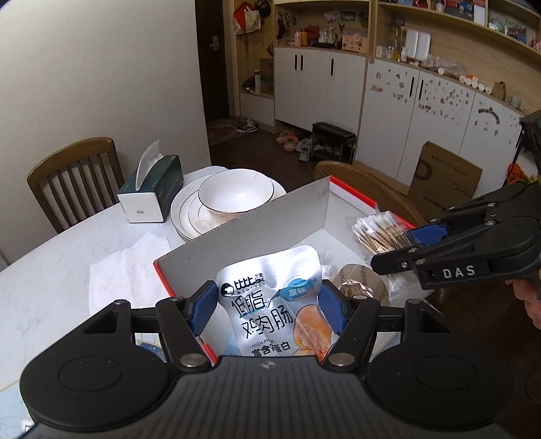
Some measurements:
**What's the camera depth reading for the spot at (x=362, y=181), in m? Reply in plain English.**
The camera is 0.53 m from the spot at (x=362, y=181).

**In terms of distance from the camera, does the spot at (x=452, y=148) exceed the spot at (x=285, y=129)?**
No.

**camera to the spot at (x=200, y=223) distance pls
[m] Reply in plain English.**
Roughly 0.41 m from the viewpoint.

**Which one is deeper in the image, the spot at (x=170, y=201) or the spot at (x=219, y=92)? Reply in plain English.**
Looks like the spot at (x=219, y=92).

